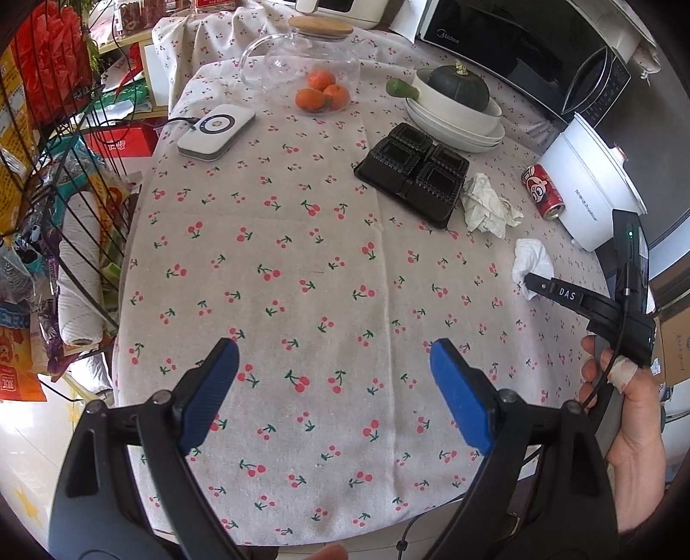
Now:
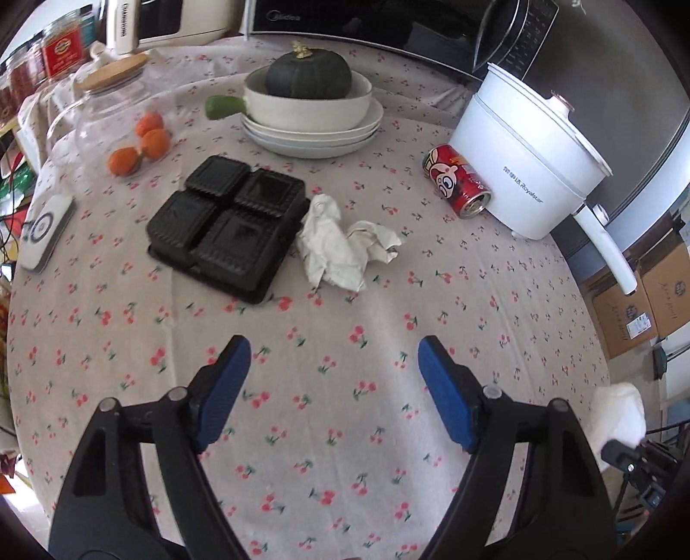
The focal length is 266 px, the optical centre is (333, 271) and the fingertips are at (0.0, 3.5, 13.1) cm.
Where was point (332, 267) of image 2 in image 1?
[492, 217]
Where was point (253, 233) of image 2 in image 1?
[450, 182]
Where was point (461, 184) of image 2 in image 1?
[548, 194]
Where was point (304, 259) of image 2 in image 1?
[466, 211]
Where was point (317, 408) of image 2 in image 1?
[473, 308]
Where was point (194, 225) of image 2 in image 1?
[409, 165]
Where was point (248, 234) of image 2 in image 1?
[446, 182]
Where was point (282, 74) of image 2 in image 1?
[448, 82]
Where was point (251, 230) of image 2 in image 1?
[448, 180]
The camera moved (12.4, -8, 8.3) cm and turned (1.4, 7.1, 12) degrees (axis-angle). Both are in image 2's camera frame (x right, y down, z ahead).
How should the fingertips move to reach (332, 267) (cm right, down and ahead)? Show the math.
Match in image 1: (492, 217)
Lens distortion: too large to triangulate
Estimated depth ~ 18.3 cm
Right of the camera = (x - centre x) * depth / focal length = (332 - 333) * 18.3 / 266 = -0.1 cm
Down from the camera = (y - centre y) * depth / focal length = (267 - 271) * 18.3 / 266 = -0.3 cm
From the fingertips = (right, down, depth) - fingertips = (-0.1, -0.3, 18.3) - (0.0, 3.5, 13.1) = (-0.1, -3.8, 5.2) cm
Would closing now pinch that exact spot? no
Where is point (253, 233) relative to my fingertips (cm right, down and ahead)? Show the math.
Match in image 1: (450, 182)
Lens distortion: too large to triangulate
Estimated depth ~ 17.8 cm
Right of the camera ~ -5.6 cm
Down from the camera ~ -2.7 cm
From the fingertips = (right, down, depth) - fingertips = (-5.6, -2.7, 17.8) - (0.0, 3.5, 13.1) = (-5.6, -6.2, 4.7) cm
Would closing now pinch that exact spot? no
